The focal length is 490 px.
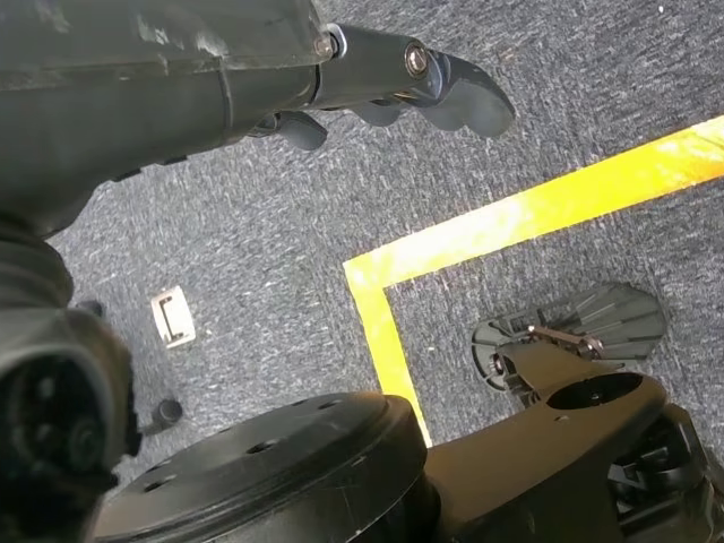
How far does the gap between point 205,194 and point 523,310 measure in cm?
49.4

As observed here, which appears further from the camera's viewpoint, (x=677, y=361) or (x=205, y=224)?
(x=205, y=224)

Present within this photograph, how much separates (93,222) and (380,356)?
2.027 ft

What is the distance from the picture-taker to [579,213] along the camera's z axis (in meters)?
0.46

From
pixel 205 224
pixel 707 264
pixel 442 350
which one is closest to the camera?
pixel 707 264

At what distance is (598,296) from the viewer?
44.9cm

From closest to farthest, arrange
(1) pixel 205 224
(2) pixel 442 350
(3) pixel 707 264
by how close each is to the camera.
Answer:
(3) pixel 707 264 → (2) pixel 442 350 → (1) pixel 205 224

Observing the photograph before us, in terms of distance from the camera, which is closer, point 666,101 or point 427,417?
point 666,101

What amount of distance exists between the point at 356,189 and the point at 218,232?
10.05 inches

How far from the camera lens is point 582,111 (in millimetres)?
447

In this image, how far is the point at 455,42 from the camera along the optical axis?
503 mm

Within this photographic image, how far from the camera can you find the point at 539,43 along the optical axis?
0.46 meters

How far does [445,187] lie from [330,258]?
0.592 feet

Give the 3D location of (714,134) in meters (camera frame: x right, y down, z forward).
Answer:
(0.301, -0.117, 0.395)

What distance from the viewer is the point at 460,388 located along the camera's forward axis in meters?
0.55

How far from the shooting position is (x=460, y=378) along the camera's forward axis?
547 mm

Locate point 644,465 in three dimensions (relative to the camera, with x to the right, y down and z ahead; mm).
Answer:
(103, 71, 171)

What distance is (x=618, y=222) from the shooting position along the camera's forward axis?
1.443 ft

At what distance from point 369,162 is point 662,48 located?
0.31 meters

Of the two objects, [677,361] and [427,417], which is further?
[427,417]

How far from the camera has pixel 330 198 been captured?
613 mm

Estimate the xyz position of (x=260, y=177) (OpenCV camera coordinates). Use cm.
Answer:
(-13.7, -12.9, 67.4)
